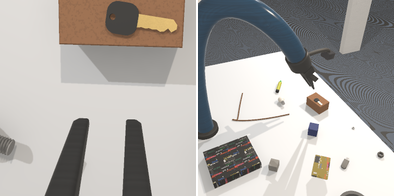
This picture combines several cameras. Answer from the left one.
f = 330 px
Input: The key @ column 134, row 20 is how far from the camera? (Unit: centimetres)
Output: 20.8cm
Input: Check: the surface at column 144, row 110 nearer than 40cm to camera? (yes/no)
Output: yes
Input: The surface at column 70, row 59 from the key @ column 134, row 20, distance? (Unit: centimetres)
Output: 7.7cm
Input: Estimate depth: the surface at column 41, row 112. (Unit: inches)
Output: 11.1in
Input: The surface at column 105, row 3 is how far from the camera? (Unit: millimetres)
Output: 212mm
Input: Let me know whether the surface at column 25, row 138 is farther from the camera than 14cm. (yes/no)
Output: yes
